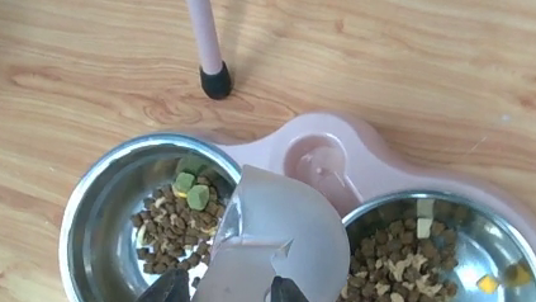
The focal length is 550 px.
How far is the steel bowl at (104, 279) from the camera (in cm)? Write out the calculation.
Real size ≈ 12.4 cm
Opposite edges: (65, 289), (197, 138)
Apparent size = √((197 - 65)² + (289 - 138)²) = 201 px
Depth = focal length · real size / apparent size = 550 · 12.4 / 201 = 33.9 cm
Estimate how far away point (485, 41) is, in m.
0.327
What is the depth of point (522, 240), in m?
0.261
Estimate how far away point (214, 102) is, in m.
0.377
